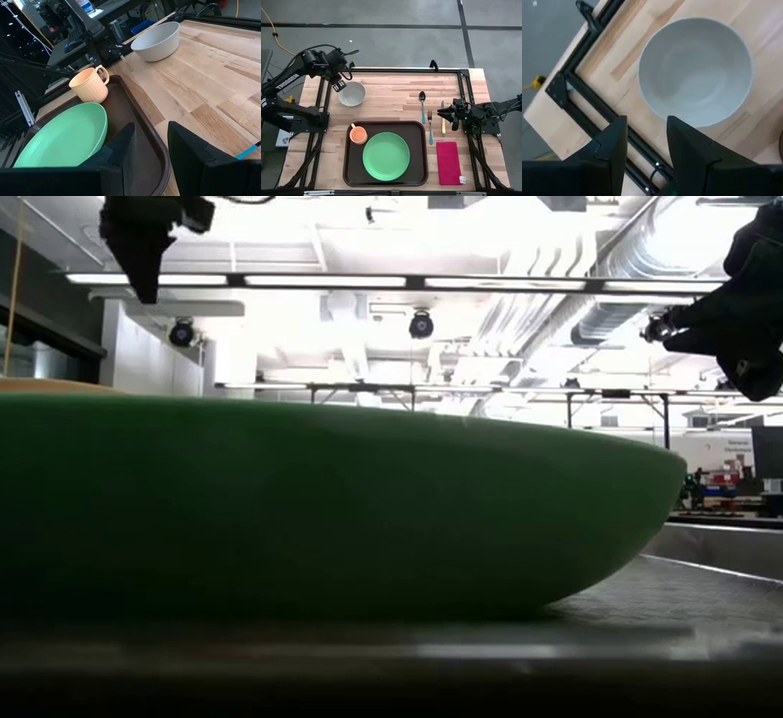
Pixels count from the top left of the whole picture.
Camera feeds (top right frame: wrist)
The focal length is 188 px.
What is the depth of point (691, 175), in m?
0.07
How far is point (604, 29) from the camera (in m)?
0.40
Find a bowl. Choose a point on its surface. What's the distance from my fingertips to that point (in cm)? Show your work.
Where the fingertips would meet: pixel (649, 126), depth ≈ 11.0 cm
Bowl: pixel (695, 71), depth ≈ 35.2 cm
Forward = object depth − fingertip depth = 35.2 − 11.0 = 24.2 cm
Right of the fingertips ≈ 10.8 cm
Down from the fingertips ≈ -5.9 cm
Total distance = √(forward² + right² + down²) = √(24.2² + 10.8² + (-5.9)²) = 27.1 cm
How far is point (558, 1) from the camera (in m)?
1.46
